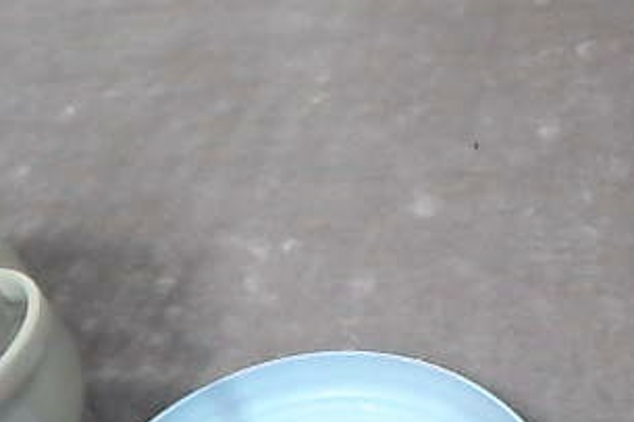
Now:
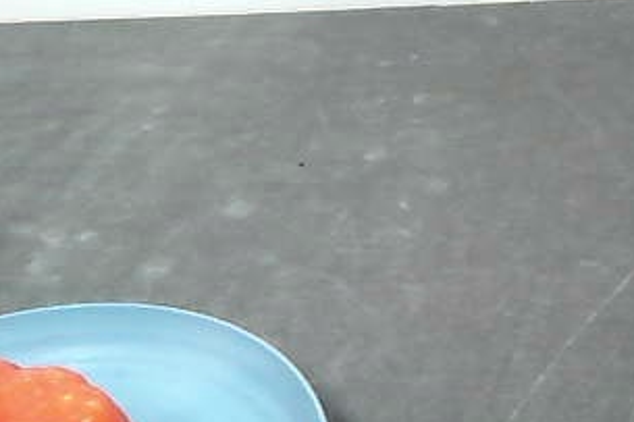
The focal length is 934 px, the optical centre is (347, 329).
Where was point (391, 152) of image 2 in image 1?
[565, 126]
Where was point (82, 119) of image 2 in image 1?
[250, 93]
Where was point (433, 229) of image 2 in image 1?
[621, 228]
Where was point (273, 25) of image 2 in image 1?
out of view
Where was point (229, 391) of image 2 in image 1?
out of view
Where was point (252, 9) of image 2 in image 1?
out of view
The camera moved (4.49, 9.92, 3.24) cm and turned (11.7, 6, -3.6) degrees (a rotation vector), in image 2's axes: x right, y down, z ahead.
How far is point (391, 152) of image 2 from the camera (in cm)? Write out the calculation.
Same point in image 1: (565, 126)
Lens distortion: small
Corrected for the turn = (565, 126) rotated by (-11.7, -6, 3.6) degrees = (466, 332)
Parallax in y = 332 - 152 = 180 px
Pixels from centre = 332 - 329 = 3 px
Depth = (focal length * move down - pixels from centre * move ahead) / parallax = (934 * 9.92 - 3 * 3.24) / 180 = (9265.28 - 9.72) / 180 = 9255.56 / 180 = 51.4 cm
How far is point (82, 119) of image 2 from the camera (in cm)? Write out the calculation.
Same point in image 1: (250, 93)
Lens distortion: small
Corrected for the turn = (250, 93) rotated by (-11.7, -6, 3.6) degrees = (163, 278)
Parallax in y = 278 - 119 = 159 px
Pixels from centre = 278 - 329 = -51 px
Depth = (focal length * move down - pixels from centre * move ahead) / parallax = (934 * 9.92 - (-51) * 3.24) / 159 = (9265.28 - (-165.24)) / 159 = 9430.52 / 159 = 59.3 cm
